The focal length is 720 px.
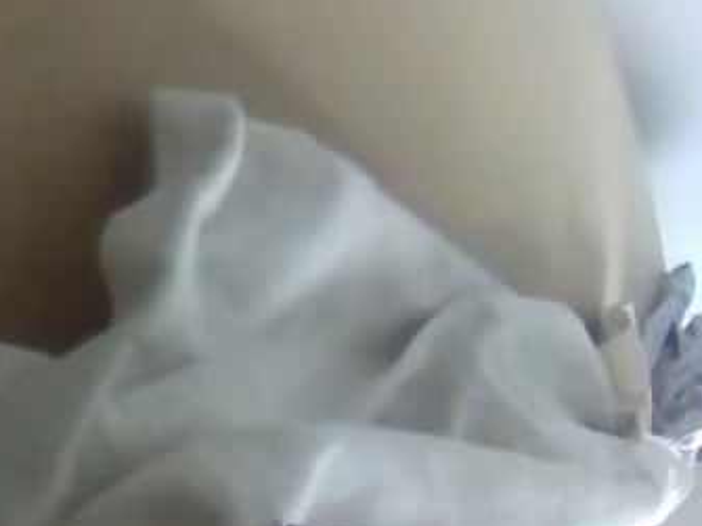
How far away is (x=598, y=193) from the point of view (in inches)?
20.14

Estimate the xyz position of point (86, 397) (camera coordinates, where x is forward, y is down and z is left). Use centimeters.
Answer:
(10.2, 2.0, 3.9)

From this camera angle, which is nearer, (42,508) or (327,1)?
(42,508)

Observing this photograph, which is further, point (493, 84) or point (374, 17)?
point (493, 84)

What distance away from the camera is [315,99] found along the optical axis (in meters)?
0.21

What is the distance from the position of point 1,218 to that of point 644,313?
0.72 metres

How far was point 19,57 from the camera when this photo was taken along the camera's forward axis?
0.413 feet

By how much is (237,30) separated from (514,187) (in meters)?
0.20

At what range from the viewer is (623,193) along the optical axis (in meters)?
0.60

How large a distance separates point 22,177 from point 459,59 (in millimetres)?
212

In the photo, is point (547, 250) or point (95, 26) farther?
point (547, 250)

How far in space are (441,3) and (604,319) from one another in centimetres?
30.8

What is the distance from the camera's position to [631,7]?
2.180 ft

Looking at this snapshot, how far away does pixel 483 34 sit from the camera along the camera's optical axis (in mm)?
318

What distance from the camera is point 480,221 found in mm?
316

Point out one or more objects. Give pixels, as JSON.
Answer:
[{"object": "shirt", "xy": [281, 411]}]

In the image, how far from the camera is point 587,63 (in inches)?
19.23

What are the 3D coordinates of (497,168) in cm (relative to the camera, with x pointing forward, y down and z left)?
(33.0, -4.3, -7.0)
